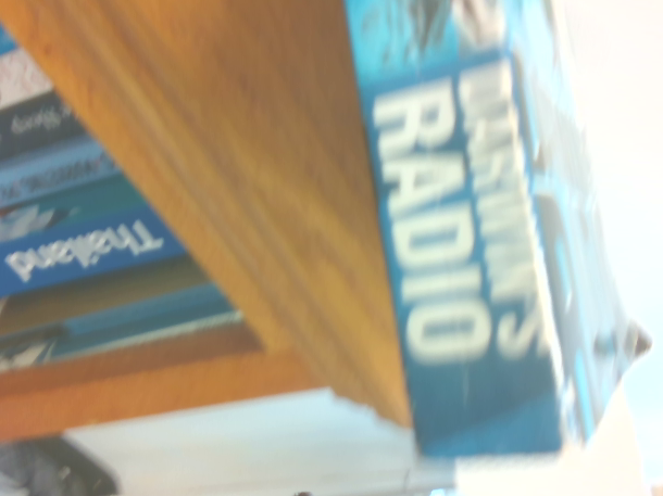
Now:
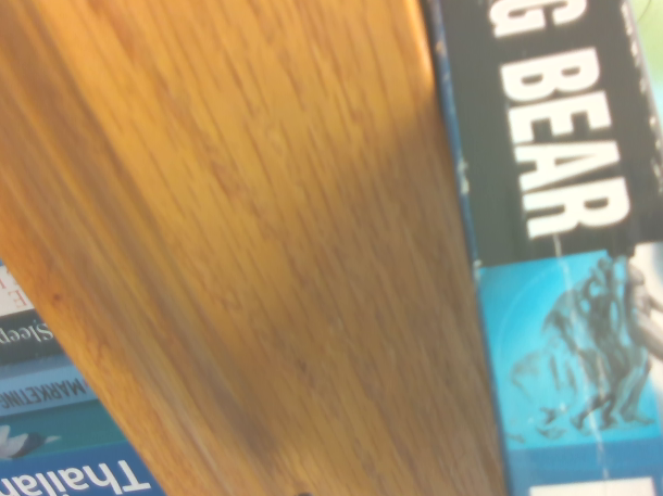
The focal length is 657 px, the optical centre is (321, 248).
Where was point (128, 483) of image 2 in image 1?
[144, 242]
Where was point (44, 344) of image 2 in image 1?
[53, 131]
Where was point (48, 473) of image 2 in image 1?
[76, 239]
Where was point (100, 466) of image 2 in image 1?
[119, 229]
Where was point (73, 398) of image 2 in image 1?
[88, 178]
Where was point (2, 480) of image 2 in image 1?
[39, 249]
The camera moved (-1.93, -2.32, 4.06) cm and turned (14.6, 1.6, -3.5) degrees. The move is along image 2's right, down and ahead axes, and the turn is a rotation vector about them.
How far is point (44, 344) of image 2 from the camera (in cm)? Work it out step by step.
In image 1: (53, 131)
Lens distortion: small
Without the rotation = (53, 131) rotated by (-14.6, -1.6, 3.5) degrees = (38, 283)
Disparity in y = 283 - 344 = -61 px
Pixels from centre = 283 - 248 = 35 px
Depth = (focal length * move down - pixels from centre * move ahead) / disparity = (657 * (-2.32) - 35 * 4.06) / (-61) = (-1524.24 - 142.1) / (-61) = -1666.34 / (-61) = 27.3 cm
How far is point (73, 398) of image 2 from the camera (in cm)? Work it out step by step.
In image 1: (88, 178)
Lens distortion: small
Without the rotation = (88, 178) rotated by (-14.6, -1.6, 3.5) degrees = (66, 331)
Disparity in y = 331 - 398 = -67 px
Pixels from centre = 331 - 248 = 83 px
Depth = (focal length * move down - pixels from centre * move ahead) / disparity = (657 * (-2.32) - 83 * 4.06) / (-67) = (-1524.24 - 336.98) / (-67) = -1861.22 / (-67) = 27.8 cm
